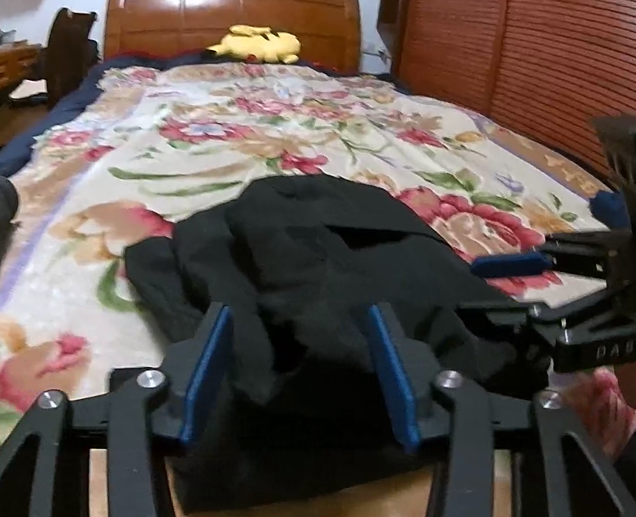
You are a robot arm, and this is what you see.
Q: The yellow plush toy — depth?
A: 57.6 inches
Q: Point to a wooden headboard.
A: (229, 14)
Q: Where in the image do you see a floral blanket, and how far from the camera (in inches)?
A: (252, 128), 28.4 inches
